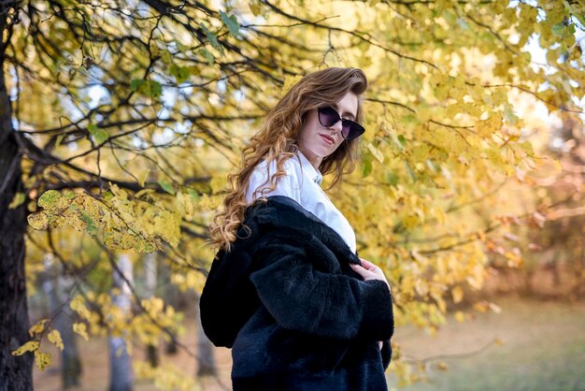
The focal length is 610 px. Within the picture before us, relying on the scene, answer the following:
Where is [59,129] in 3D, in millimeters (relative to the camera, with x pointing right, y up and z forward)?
(-1450, 410, 3816)

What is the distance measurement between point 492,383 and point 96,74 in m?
8.99

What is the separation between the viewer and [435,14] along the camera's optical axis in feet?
10.4

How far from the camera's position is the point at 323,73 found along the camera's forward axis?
2.41 metres

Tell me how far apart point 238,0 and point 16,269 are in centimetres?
287

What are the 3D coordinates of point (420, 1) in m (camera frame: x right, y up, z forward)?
(0.73, 1.10, 3.49)

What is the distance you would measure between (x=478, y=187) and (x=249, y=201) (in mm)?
3084

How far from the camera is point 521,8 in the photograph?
2908 millimetres

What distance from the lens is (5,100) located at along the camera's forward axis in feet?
11.9

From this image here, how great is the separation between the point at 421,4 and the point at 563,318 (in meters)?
13.3

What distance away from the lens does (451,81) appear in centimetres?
294

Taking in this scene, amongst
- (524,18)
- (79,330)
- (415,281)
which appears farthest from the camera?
(415,281)

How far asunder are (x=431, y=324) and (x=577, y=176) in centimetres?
278

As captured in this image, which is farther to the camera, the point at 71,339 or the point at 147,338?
the point at 71,339

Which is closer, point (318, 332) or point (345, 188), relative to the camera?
point (318, 332)

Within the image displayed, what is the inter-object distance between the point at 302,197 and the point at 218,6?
11.2 ft

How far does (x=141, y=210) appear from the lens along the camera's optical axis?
3.13 m

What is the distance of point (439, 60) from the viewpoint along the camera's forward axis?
11.1 feet

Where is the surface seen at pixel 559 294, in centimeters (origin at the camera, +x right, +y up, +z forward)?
(702, -260, 1616)

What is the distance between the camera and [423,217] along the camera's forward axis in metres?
3.67

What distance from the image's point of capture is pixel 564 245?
1572cm

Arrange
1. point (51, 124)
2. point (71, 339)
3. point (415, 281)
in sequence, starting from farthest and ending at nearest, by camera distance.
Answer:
1. point (71, 339)
2. point (51, 124)
3. point (415, 281)

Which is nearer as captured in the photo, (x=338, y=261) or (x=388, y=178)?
(x=338, y=261)
